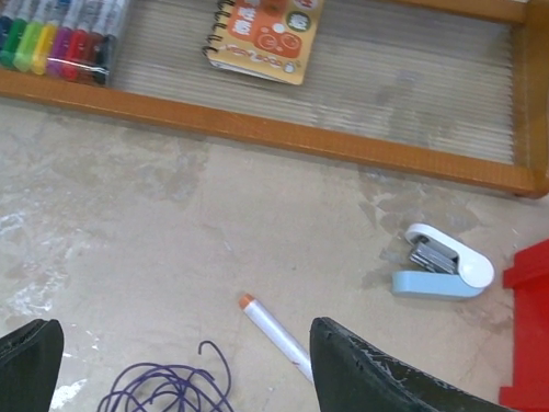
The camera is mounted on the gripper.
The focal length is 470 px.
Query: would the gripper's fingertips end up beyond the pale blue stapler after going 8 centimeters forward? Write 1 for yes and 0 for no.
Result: 0
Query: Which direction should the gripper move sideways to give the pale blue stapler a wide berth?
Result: Left
